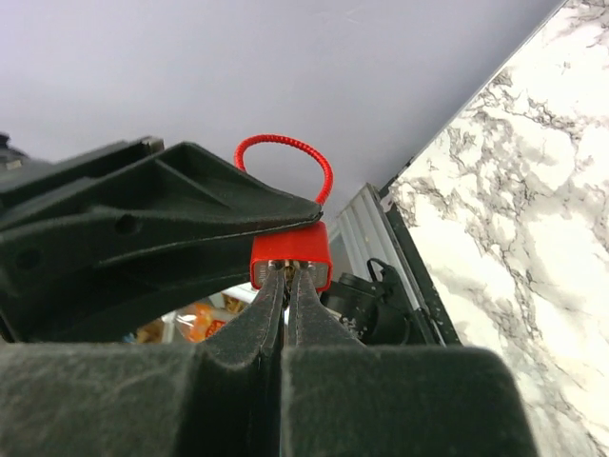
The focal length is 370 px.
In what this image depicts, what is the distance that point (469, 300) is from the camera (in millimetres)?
429

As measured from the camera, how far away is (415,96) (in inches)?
23.10

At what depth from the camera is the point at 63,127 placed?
0.56 meters

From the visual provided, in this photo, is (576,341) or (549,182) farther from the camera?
(549,182)

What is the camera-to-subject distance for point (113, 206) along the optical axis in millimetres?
152

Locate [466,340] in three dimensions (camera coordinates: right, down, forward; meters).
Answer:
(0.178, 0.122, 0.414)

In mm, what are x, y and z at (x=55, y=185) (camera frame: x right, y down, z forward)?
(-99, -18, 145)

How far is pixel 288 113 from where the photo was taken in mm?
585

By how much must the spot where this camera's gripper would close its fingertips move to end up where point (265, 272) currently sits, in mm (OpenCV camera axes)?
(-11, -3, 2)

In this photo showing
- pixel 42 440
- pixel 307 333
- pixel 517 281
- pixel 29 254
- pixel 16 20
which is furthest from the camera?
pixel 16 20

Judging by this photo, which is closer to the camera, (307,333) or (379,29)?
(307,333)

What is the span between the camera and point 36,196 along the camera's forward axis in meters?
0.14

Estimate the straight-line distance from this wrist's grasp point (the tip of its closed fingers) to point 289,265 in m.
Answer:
0.006

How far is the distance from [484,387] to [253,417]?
0.04m

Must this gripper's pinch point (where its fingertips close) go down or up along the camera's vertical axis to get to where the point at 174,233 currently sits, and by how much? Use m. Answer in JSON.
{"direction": "up", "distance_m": 0.018}

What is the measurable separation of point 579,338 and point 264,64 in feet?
1.62

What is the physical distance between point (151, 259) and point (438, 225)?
423mm

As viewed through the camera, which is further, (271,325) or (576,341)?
(576,341)

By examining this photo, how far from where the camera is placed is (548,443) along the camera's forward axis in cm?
31.6

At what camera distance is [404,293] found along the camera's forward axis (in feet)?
1.70

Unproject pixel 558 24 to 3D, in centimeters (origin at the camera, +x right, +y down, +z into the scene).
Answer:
(32.0, -26.3, 47.1)

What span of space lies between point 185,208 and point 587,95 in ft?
1.48

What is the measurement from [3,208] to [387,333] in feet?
1.33

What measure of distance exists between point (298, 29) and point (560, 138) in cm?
35.4

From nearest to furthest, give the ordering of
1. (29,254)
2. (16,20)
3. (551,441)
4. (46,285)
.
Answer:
(29,254) < (46,285) < (551,441) < (16,20)

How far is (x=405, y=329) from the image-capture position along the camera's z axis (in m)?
0.47

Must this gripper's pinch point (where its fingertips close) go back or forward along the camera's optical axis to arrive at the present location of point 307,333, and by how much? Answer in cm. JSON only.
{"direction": "back", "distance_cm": 6.5}
